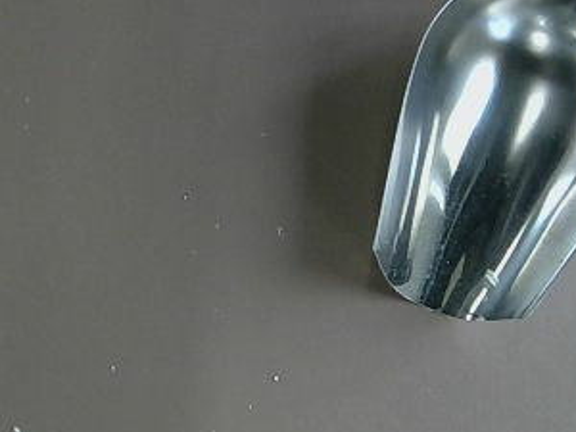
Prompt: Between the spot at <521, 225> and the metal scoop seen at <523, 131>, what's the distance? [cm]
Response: about 3.9 cm

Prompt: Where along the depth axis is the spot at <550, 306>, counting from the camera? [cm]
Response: about 38.2 cm

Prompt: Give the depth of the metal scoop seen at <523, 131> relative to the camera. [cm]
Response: about 36.9 cm

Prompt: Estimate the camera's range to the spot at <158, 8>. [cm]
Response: about 39.1 cm

